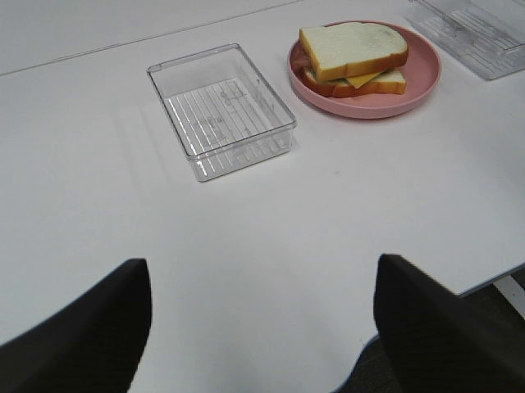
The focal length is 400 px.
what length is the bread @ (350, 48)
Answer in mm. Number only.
135
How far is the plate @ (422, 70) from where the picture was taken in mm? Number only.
574
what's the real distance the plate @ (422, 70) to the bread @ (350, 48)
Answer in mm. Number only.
113
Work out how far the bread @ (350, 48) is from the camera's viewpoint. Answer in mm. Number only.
544
